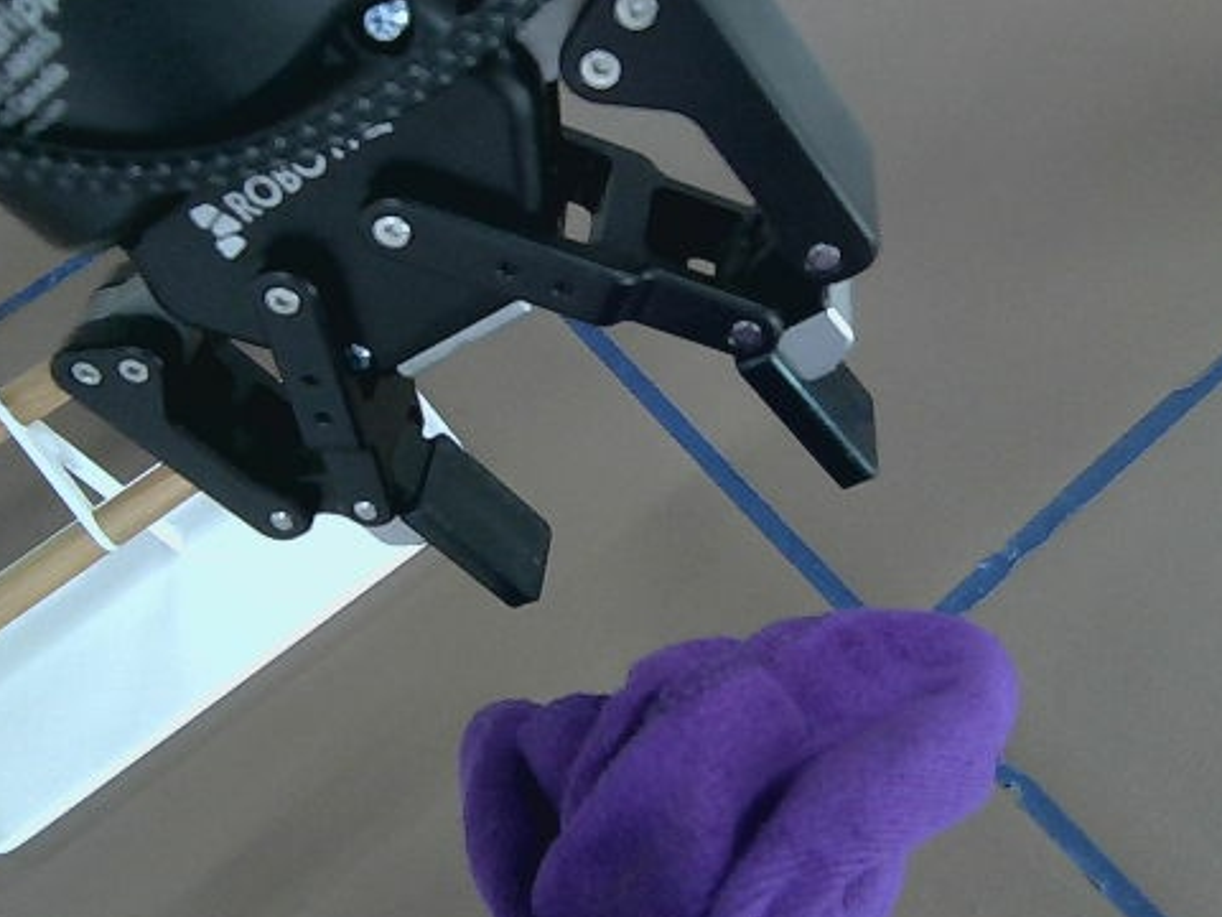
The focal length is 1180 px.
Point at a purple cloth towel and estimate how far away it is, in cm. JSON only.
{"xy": [714, 818], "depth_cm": 15.9}
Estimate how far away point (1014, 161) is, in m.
0.540
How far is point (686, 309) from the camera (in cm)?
19.4
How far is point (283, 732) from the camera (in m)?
0.464
